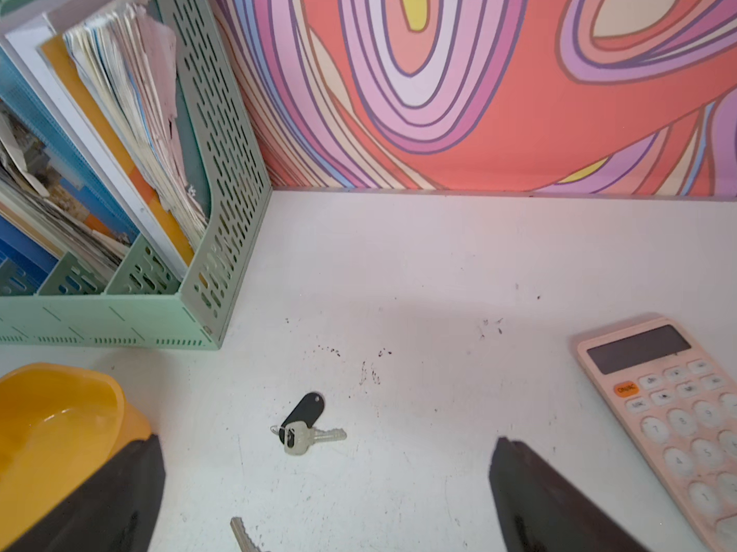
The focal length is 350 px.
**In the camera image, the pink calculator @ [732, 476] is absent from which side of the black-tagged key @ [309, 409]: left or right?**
Left

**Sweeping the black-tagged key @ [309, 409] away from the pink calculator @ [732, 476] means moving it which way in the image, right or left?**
Left

